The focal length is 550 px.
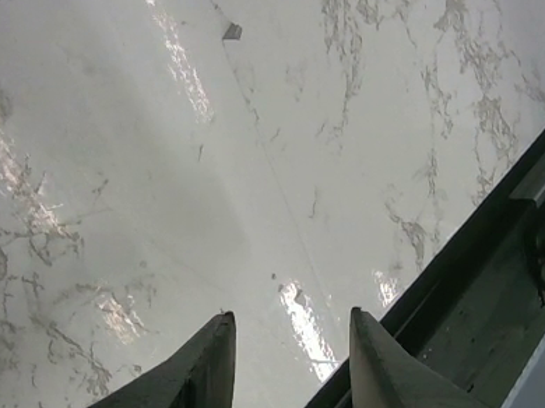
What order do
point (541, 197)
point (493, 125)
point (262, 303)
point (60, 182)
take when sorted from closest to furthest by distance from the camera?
point (60, 182) < point (262, 303) < point (493, 125) < point (541, 197)

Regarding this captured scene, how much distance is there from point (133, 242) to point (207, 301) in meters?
0.038

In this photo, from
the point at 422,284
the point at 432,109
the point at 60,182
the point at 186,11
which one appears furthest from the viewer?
the point at 422,284

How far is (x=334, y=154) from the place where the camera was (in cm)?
23.8

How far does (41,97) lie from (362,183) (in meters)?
0.144

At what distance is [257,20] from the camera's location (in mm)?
204

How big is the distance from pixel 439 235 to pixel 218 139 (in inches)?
6.27

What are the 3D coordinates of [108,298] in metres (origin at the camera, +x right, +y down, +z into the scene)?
(-0.051, 0.030, 0.172)

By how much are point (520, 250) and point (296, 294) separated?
0.215 meters

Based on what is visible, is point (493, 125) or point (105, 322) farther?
point (493, 125)

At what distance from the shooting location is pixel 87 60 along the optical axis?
163 millimetres

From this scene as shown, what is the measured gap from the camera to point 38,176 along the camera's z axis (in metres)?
0.156

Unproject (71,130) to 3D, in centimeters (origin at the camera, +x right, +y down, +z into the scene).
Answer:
(-5.7, -2.1, 16.2)

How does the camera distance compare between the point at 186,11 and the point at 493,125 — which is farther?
the point at 493,125

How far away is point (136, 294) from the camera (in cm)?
17.8

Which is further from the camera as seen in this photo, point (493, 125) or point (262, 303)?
point (493, 125)

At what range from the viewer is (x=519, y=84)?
35.2 centimetres

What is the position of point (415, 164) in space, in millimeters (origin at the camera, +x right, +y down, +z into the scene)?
(73, -20, 280)

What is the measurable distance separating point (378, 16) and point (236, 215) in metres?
0.115

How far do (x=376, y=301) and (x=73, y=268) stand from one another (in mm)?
155

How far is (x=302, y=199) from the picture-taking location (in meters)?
0.227

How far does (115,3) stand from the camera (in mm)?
168

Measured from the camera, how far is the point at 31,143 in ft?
0.506
